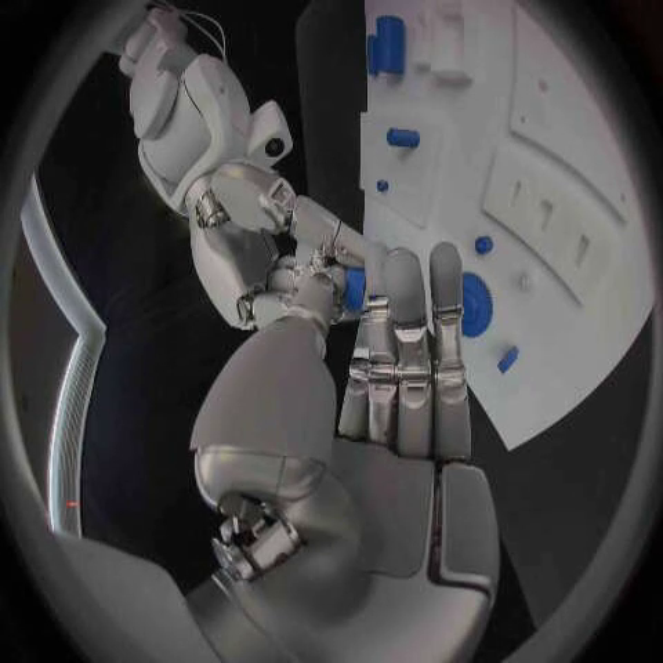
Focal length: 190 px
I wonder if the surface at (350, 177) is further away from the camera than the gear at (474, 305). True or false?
true
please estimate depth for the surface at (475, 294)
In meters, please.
That's 0.154 m.
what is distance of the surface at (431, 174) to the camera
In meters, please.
Approximately 0.160 m.
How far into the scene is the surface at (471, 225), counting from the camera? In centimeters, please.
Approximately 14.5 cm.
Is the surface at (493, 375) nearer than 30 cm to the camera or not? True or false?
true
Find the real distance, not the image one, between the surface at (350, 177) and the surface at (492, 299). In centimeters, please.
About 30.9 cm, straight-line.
